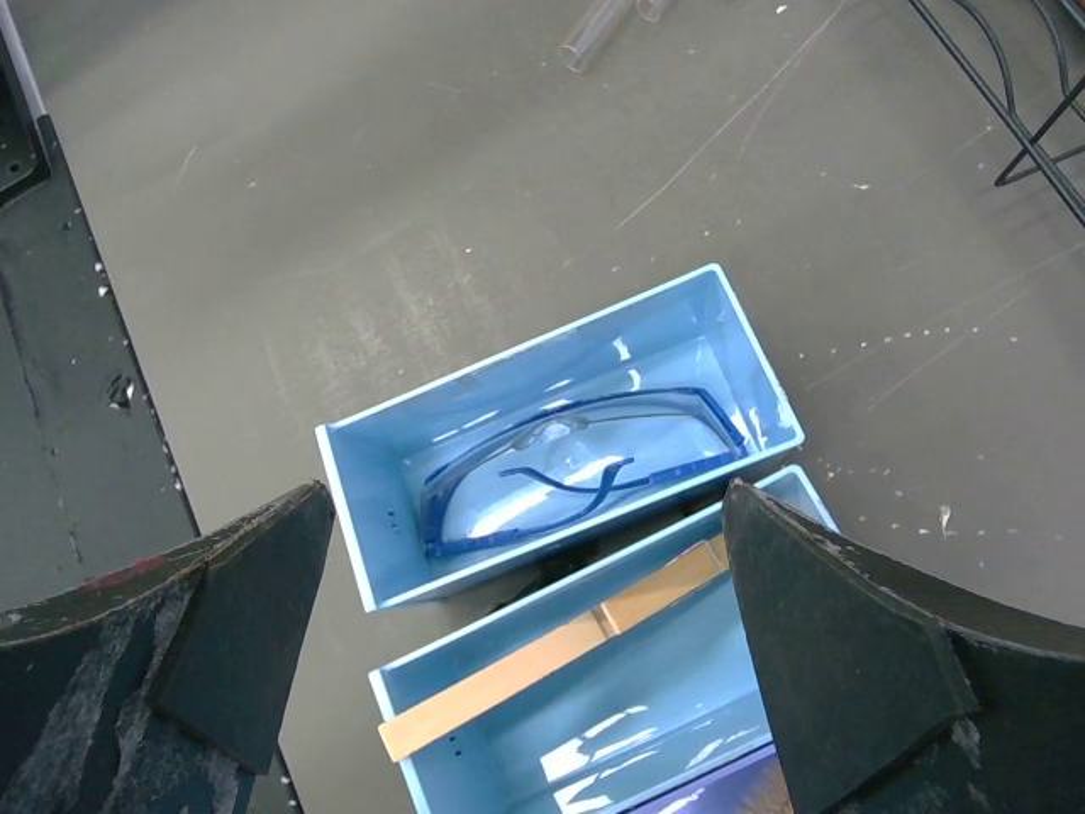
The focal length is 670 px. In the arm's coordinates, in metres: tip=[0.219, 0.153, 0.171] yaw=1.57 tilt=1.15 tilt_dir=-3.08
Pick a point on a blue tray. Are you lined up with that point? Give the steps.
Blue tray: at (684, 334)
Where the gripper would land, going straight down: (568, 537)
Error right in the image ≈ 0.048 m
Error up in the image ≈ 0.093 m
Image right, in the arm's axes = (cos(yaw), sin(yaw)) = (cos(1.57), sin(1.57)) = (0.001, 1.000)
Image up, in the arm's axes = (-sin(yaw), cos(yaw)) = (-1.000, 0.001)
Move = error right × image right + error up × image up = 0.048 × (0.001, 1.000) + 0.093 × (-1.000, 0.001) = (-0.093, 0.048) m
Target = tip + move = (0.219, 0.153) + (-0.093, 0.048) = (0.126, 0.201) m
Length of the move = √((-0.093)² + 0.048²) = 0.105 m
Lined up (within 0.02 m)? 0.105 ≥ 0.02, so no
